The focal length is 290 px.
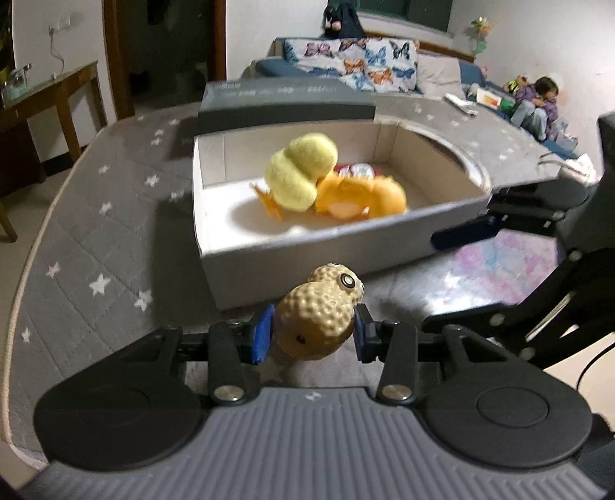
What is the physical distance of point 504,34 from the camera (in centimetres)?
198.2

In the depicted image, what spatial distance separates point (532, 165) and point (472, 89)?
2.532m

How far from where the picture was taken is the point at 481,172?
43.9 cm

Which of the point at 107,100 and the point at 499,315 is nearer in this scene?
the point at 499,315

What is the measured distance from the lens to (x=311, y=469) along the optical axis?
38 mm

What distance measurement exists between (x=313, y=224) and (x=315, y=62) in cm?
188.8

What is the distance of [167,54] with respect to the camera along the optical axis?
269.3 cm

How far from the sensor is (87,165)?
397 mm

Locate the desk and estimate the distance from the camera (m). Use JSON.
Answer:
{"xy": [96, 246], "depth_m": 0.262}

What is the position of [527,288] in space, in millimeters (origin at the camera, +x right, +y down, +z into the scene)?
(246, 53, 255)

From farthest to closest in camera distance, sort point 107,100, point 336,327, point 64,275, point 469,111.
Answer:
1. point 107,100
2. point 469,111
3. point 64,275
4. point 336,327

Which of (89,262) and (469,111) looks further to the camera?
(469,111)

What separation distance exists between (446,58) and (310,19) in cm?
133.8

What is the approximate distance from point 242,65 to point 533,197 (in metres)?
2.228

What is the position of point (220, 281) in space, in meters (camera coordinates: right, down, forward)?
(-0.064, 0.029, 0.195)

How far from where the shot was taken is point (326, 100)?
414mm

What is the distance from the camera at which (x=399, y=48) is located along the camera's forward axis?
1886mm

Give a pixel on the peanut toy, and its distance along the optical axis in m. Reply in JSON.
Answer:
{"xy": [319, 315], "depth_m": 0.126}

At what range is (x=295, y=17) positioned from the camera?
1.692 metres
